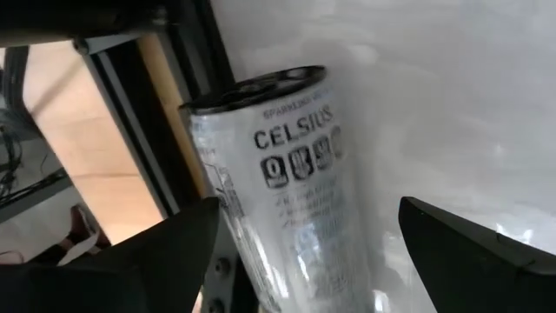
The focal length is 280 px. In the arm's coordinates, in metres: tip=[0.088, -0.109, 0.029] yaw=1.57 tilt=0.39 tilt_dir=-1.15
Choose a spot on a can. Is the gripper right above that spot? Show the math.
Can: at (267, 127)
Spot straight below the gripper: (306, 208)
Error right in the image ≈ -0.013 m
Error up in the image ≈ 0.035 m
Image right, in the arm's axes = (cos(yaw), sin(yaw)) = (cos(1.57), sin(1.57)) = (0.001, 1.000)
Image up, in the arm's axes = (-sin(yaw), cos(yaw)) = (-1.000, 0.001)
Move = error right × image right + error up × image up = -0.013 × (0.001, 1.000) + 0.035 × (-1.000, 0.001) = (-0.035, -0.013) m
New position = tip + move = (0.088, -0.109) + (-0.035, -0.013) = (0.053, -0.122) m
Length of the move = √((-0.035)² + (-0.013)²) = 0.037 m
Lined up (within 0.02 m)? 0.037 ≥ 0.02, so no
